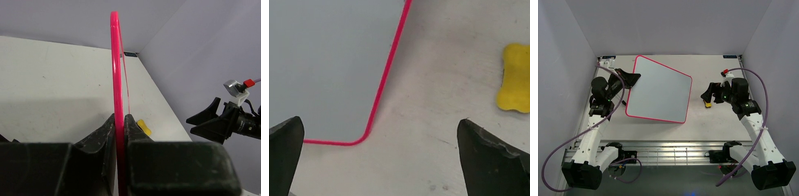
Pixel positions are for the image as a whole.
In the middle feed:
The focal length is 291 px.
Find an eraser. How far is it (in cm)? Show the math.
Pixel: (520, 77)
Opposite edges: (515, 111), (524, 45)
Size in the image = √((524 − 515)² + (111 − 45)²) = 67 px
Physical size ≈ 6.9 cm
Depth = focal length × physical size ÷ size in the image = 291 × 6.9 ÷ 67 = 30.0 cm
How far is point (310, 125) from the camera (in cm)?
35.9
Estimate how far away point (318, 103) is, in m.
0.34
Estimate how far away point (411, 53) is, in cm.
37.0
